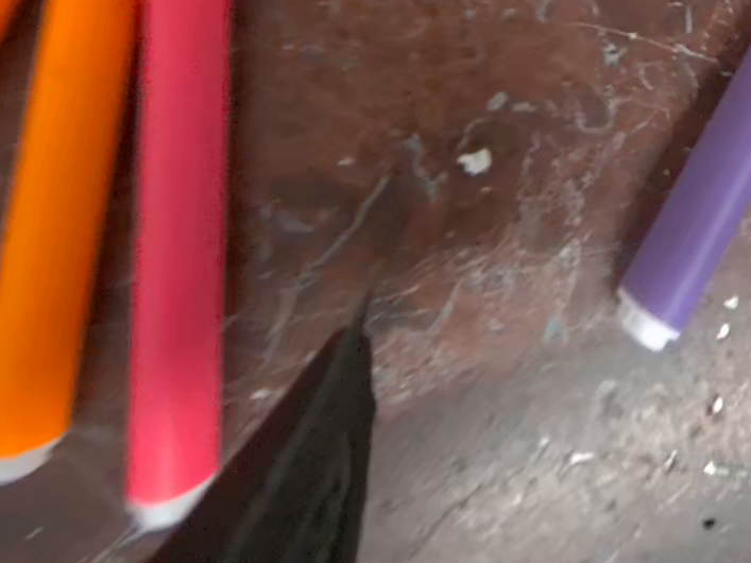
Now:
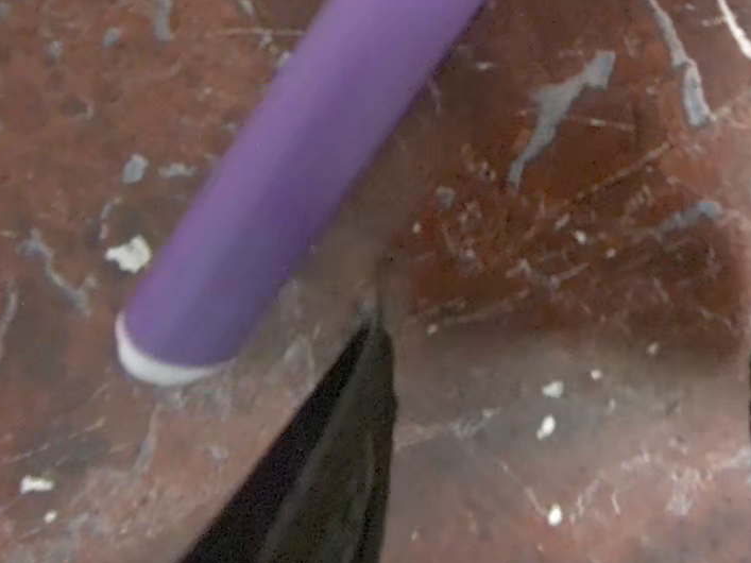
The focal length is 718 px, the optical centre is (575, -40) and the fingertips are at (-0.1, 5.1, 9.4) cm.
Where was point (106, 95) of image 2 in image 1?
[493, 49]
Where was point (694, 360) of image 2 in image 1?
out of view
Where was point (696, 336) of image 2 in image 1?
out of view
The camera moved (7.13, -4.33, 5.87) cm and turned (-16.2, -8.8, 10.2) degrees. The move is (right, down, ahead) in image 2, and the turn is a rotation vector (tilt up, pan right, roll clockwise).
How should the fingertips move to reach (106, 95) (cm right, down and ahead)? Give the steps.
Same point in image 1: (493, 49)
Lens distortion: small
With the camera's turn undone = (493, 49) rotated by (16.2, 8.8, -10.2) degrees = (603, -151)
Disparity in x = 603 - 106 = 497 px
Pixels from centre = 603 - 575 = 28 px
Depth = (focal length × move right - pixels from centre × move ahead) / disparity = (718 × 7.13 - 28 × 5.87) / 497 = (5119.34 - 164.36) / 497 = 4954.98 / 497 = 10.0 cm
Right of the camera ≈ -6.5 cm
Down from the camera ≈ 1.7 cm
Offset = (right, down, depth) - fingertips = (-6.5, 1.7, 10.0) - (-0.1, 5.1, 9.4) = (-6.4, -3.4, 0.6) cm
Would closing now pinch that exact spot? no
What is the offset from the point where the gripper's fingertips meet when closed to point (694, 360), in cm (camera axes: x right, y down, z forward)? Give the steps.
Same point in image 1: out of view, so can't triangulate
Estimated depth ≈ 10.4 cm
Right of the camera ≈ 1.7 cm
Down from the camera ≈ 5.4 cm
Offset = (right, down, depth) - fingertips = (1.7, 5.4, 10.4) - (-0.1, 5.1, 9.4) = (1.8, 0.3, 1.0) cm
Would closing now pinch that exact spot? maybe
